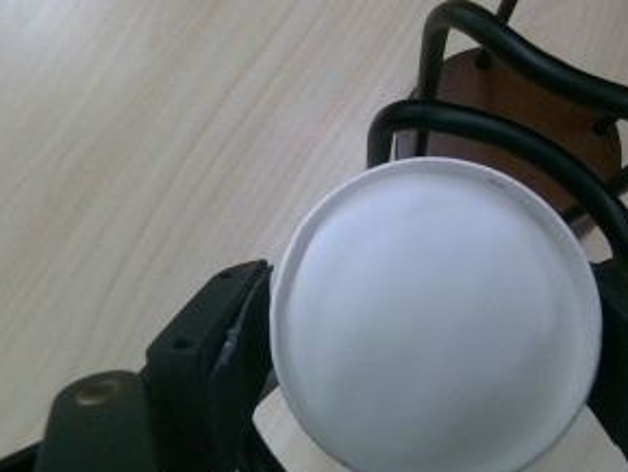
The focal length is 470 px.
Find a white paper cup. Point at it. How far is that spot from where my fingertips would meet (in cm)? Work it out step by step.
Where the fingertips would meet: pixel (410, 292), depth ≈ 11.4 cm
White paper cup: pixel (435, 309), depth ≈ 7.8 cm
Ahead = object depth - fingertip depth = 7.8 - 11.4 = -3.6 cm
Right of the fingertips ≈ 0.1 cm
Down from the fingertips ≈ 0.1 cm
Total distance = sqrt(ahead^2 + right^2 + down^2) = sqrt((-3.6)^2 + 0.1^2 + 0.1^2) = 3.6 cm
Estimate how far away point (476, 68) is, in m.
0.228
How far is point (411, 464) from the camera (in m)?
0.076
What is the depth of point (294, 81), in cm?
24.0
